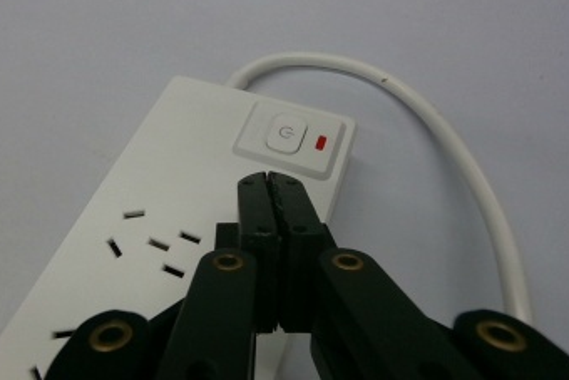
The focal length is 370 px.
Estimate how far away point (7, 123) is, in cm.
19.4
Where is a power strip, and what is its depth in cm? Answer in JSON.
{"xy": [220, 133], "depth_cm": 14.8}
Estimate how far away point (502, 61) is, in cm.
18.8
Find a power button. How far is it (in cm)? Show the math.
Location: (288, 128)
Edge pixels: (272, 128), (302, 139)
Apparent span = sqrt((302 - 272)^2 + (139 - 128)^2) = 32 px
True span: about 1.2 cm
Distance = focal length * true span / apparent span = 370 * 1.2 / 32 = 13.9 cm
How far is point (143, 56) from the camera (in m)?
0.212
